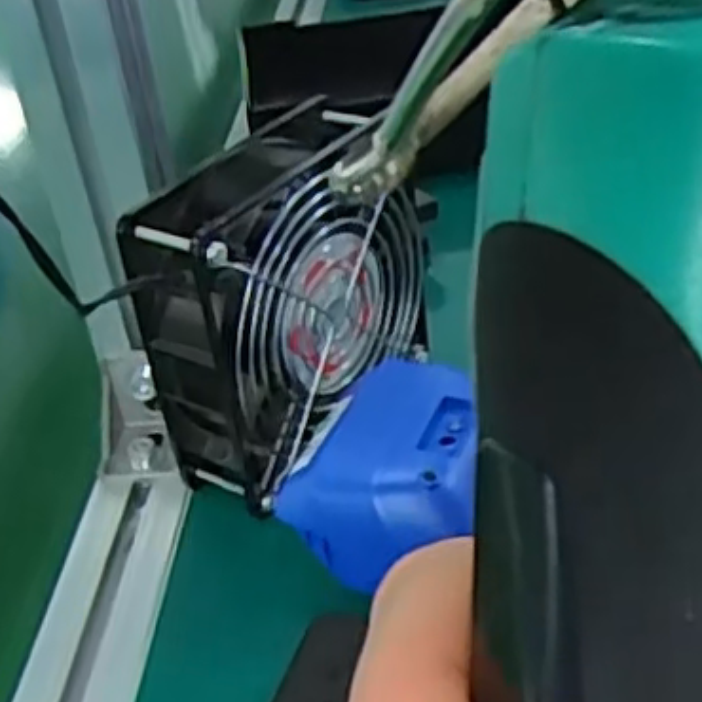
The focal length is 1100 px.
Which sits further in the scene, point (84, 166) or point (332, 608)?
point (84, 166)

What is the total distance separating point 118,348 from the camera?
44.4 centimetres

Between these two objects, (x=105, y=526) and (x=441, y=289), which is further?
(x=441, y=289)

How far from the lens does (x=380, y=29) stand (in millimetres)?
730

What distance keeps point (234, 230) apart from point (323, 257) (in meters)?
0.056

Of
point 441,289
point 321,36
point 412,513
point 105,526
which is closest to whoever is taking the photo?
point 412,513

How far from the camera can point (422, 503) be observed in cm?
34.9

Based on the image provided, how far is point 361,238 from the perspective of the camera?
412mm

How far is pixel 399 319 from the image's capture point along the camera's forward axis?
0.440m

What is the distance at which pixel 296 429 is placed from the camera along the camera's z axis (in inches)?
16.15

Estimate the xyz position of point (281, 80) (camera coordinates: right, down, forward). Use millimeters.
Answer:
(-45, -173, 721)

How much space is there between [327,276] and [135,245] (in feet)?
0.241

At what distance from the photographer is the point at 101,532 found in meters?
0.435

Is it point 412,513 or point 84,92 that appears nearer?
point 412,513

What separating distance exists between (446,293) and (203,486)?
0.169 metres

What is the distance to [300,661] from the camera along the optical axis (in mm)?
337

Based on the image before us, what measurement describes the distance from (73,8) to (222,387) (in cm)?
13.7

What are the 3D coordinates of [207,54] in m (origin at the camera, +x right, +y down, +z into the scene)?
(-0.262, -0.540, 2.052)

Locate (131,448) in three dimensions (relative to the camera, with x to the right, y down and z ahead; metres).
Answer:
(-0.088, 0.039, 0.439)

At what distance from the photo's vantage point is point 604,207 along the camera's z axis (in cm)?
8.8

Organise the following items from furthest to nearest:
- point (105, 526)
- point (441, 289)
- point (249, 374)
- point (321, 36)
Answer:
point (321, 36) → point (441, 289) → point (105, 526) → point (249, 374)

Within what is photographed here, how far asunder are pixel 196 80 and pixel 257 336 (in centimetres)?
180.6
